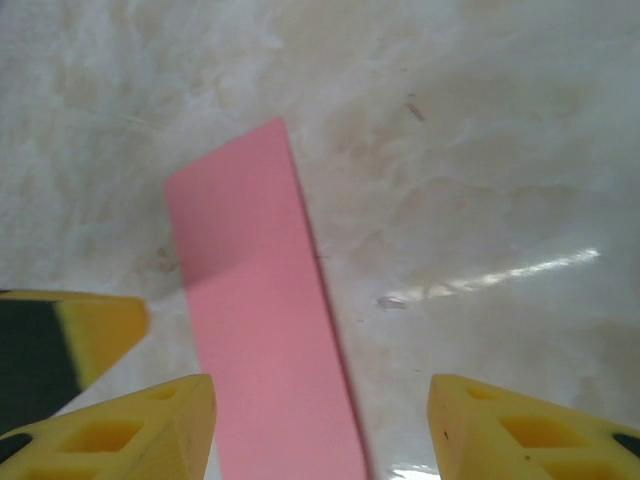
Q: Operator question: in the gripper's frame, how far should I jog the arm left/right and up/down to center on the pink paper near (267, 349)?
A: left 28 mm / down 69 mm
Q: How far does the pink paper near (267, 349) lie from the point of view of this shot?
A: around 209 mm
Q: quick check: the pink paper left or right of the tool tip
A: left
